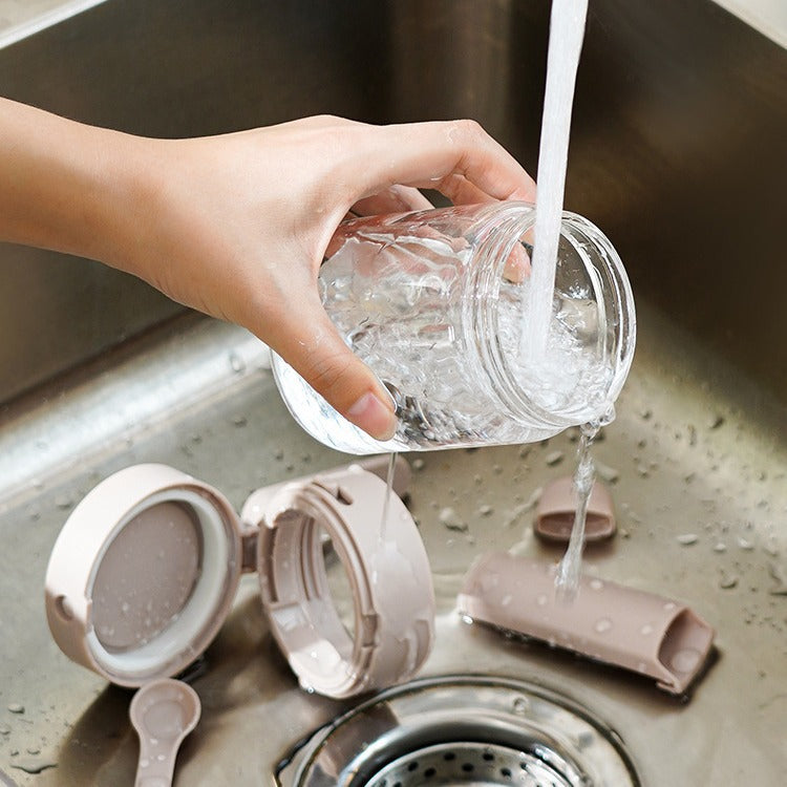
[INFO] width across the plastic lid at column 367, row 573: 8 centimeters.
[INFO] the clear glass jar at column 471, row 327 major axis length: 11 centimeters.
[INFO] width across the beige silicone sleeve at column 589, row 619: 3 centimeters.
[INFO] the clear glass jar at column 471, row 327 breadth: 7 centimeters.
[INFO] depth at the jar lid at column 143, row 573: 79 centimeters.
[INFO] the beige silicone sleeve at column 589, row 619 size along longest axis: 9 centimeters.
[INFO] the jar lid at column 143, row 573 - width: 8 centimeters.
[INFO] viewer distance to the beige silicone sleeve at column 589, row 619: 79 centimeters.
